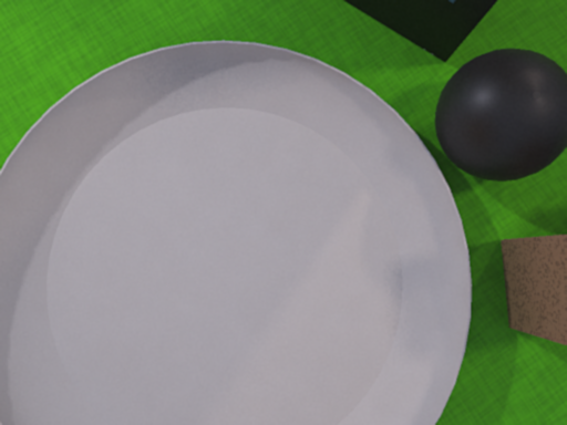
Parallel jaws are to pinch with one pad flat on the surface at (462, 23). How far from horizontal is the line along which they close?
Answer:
0 deg
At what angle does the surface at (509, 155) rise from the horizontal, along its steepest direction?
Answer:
51 deg
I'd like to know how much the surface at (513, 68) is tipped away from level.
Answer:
29 deg
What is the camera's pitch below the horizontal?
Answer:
85 deg
